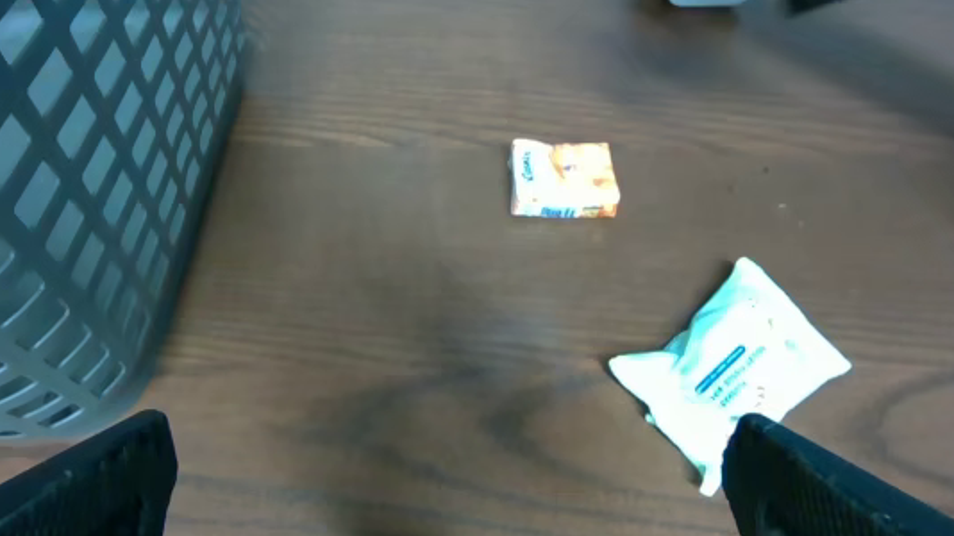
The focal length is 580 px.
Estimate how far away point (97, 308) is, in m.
0.262
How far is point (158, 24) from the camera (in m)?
0.295
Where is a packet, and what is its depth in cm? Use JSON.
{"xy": [749, 361], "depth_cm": 32.7}
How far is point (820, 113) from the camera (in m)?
0.483
